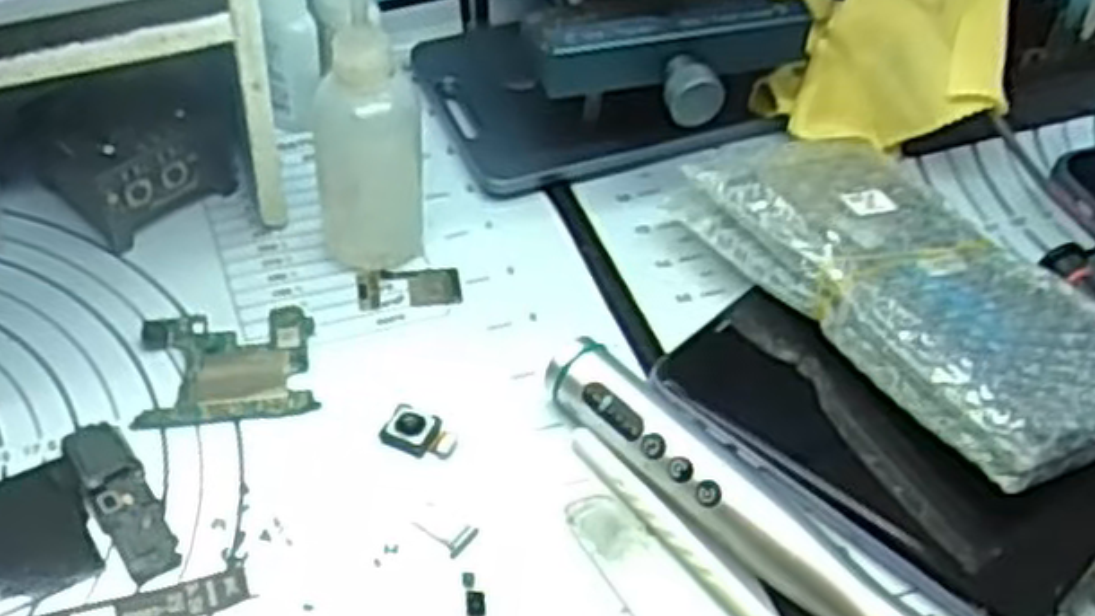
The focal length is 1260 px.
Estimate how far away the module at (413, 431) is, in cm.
42.2
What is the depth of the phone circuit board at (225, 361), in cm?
44.1
